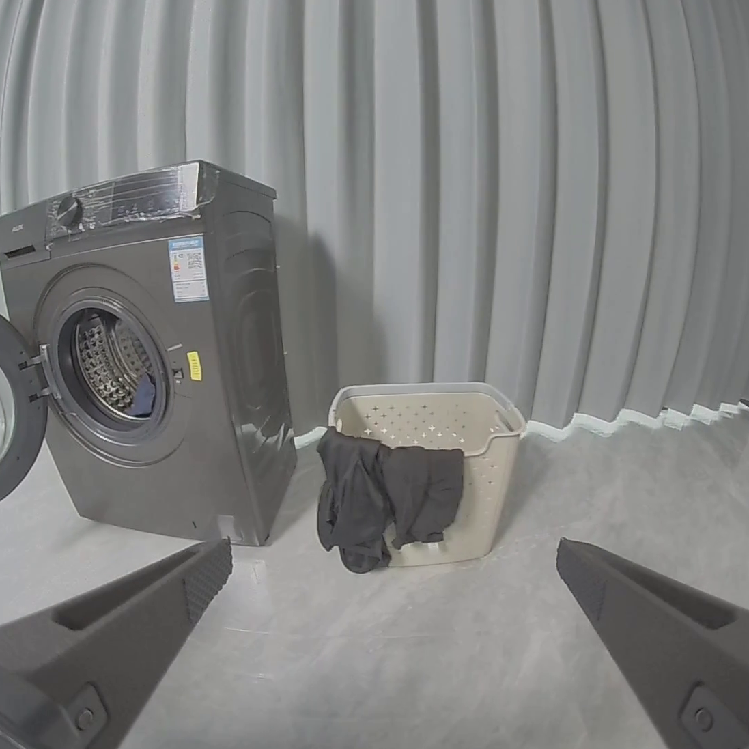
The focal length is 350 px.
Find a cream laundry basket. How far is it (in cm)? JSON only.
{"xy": [470, 418], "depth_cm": 88.4}
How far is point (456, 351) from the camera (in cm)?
119.4
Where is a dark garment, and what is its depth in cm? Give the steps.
Location: (410, 487)
Edge pixels: (320, 497), (453, 518)
Apparent size = √((453 − 320)² + (518 − 497)²) = 135 px
Actual size ≈ 25.1 cm
Distance = focal length × actual size ÷ apparent size = 350 × 25.1 ÷ 135 = 65.1 cm
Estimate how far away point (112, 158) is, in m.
0.916
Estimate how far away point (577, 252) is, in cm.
108.7
